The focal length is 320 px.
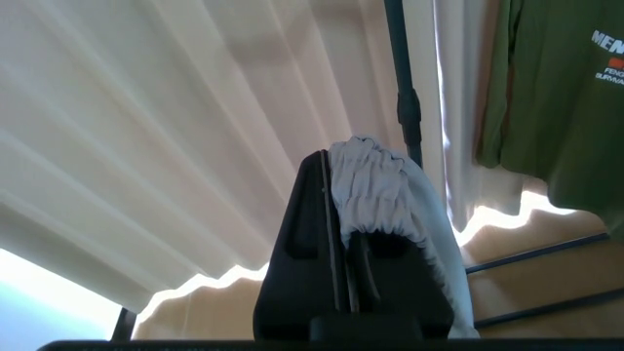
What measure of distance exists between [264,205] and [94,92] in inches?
21.67

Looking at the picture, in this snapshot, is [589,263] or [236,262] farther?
[236,262]

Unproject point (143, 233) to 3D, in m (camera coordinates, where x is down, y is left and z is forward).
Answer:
(0.195, 0.550, 1.061)

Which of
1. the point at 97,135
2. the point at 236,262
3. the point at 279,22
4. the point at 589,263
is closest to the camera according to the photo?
the point at 279,22

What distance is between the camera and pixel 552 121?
2.081ft

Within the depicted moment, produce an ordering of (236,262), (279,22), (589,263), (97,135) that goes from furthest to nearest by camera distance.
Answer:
(236,262), (589,263), (97,135), (279,22)

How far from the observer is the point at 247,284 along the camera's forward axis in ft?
4.478

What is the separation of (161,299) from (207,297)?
0.245 metres

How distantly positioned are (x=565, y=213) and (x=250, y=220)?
1.060m

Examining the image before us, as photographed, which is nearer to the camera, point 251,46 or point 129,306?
point 251,46

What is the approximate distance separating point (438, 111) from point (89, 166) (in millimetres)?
886

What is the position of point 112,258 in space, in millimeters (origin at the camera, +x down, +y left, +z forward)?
(312, 728, 1176)

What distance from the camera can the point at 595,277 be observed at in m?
0.930

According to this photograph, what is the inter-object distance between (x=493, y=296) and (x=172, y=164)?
1044 mm

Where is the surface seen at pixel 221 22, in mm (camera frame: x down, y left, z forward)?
(-276, 156, 573)

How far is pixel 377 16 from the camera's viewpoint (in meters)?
0.610

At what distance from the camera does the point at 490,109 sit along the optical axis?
2.468 feet

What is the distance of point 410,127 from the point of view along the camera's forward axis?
487 mm

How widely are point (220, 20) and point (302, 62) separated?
0.588 ft

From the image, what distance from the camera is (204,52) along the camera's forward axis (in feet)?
2.023

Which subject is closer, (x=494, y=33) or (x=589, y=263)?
(x=494, y=33)

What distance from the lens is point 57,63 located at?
596 mm

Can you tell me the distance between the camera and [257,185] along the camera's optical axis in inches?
37.47
